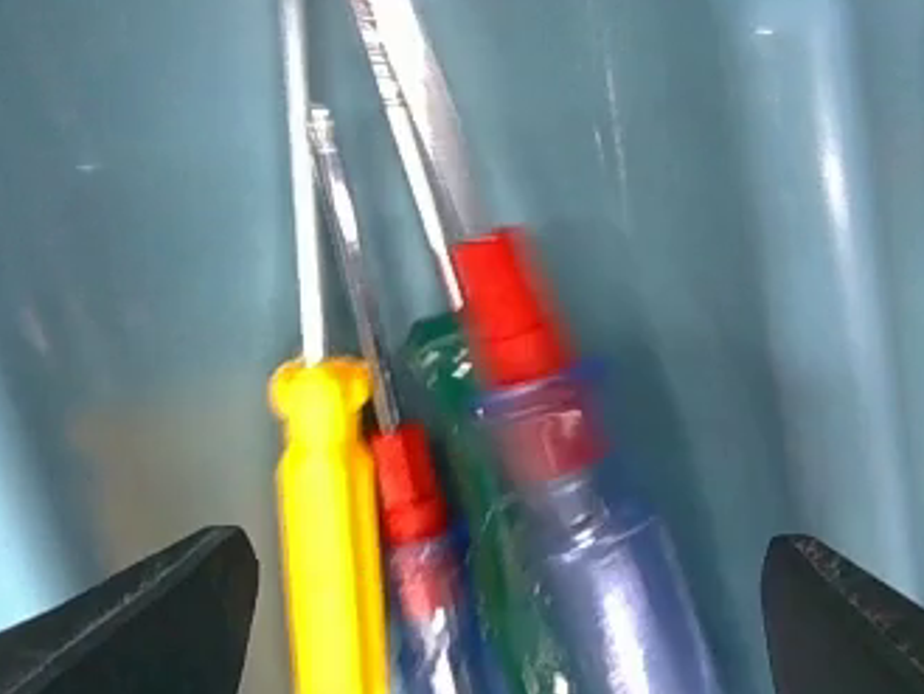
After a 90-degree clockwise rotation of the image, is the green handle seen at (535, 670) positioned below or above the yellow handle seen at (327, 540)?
below
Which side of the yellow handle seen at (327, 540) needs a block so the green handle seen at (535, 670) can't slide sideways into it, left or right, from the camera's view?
right
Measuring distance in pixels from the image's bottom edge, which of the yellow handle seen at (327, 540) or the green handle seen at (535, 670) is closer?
the green handle
